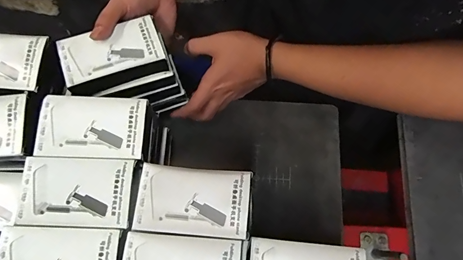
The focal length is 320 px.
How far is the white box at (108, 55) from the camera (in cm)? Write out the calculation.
Opposite edges: (62, 71), (163, 42)
Actual span ≈ 12.4 cm
Span in the image = √((163 - 62)² + (71 - 42)²) = 105 px
Distance from the camera = focal length × actual span / span in the image = 320 × 12.4 / 105 = 37.8 cm
